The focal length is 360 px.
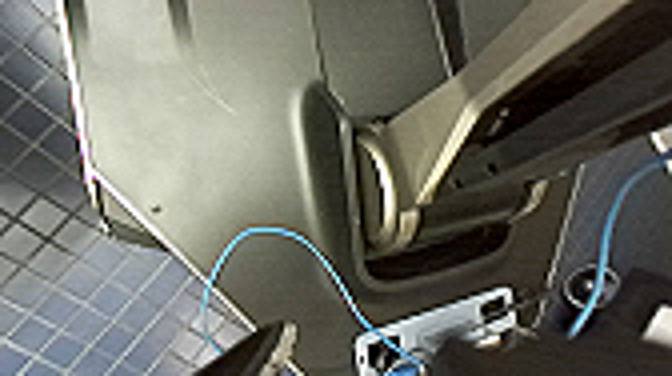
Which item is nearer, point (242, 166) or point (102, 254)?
point (242, 166)

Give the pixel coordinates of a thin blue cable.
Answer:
[306, 242]

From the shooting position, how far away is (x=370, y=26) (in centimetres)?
44.2

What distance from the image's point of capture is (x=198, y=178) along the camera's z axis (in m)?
0.331

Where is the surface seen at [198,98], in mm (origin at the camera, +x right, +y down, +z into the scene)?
(-123, -93, 331)

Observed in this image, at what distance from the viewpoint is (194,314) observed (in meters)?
0.644

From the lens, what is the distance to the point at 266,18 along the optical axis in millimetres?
361

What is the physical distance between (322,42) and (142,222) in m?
0.280

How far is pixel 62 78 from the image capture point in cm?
54.5

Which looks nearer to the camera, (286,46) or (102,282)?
(286,46)

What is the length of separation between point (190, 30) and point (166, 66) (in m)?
0.042

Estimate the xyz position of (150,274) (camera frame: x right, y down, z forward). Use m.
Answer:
(-0.311, 0.130, 0.612)

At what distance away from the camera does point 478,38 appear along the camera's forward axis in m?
0.450

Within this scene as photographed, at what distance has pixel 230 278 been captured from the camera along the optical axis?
13.17 inches

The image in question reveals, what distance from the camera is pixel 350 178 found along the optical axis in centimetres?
33.9

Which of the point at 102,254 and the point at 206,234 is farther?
the point at 102,254

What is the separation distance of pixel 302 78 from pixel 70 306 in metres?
0.535

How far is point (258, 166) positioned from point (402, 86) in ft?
0.700
